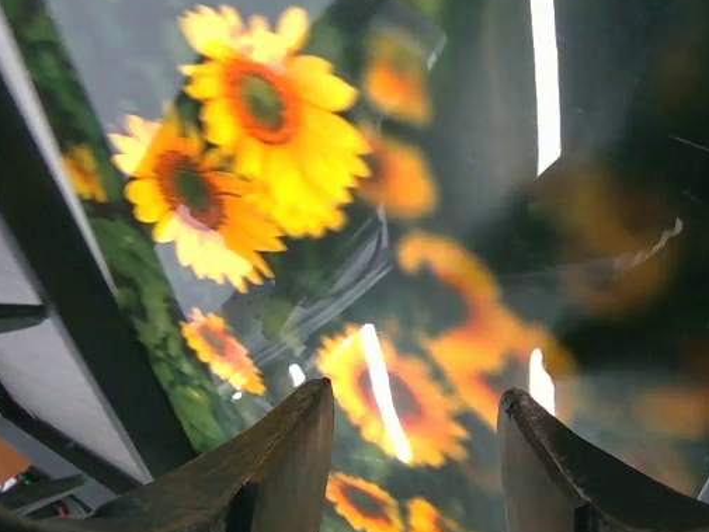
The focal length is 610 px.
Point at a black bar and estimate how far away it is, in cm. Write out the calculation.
Pixel: (54, 232)
Edges: (8, 230), (64, 198)
Span in the image = sqrt((64 - 8)**2 + (230 - 198)**2) = 64 px
Actual span ~ 2.5 cm
Distance = focal length * actual span / span in the image = 610 * 2.5 / 64 = 23.8 cm
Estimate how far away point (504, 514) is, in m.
0.195
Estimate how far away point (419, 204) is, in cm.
14.2
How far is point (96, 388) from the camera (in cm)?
28.9
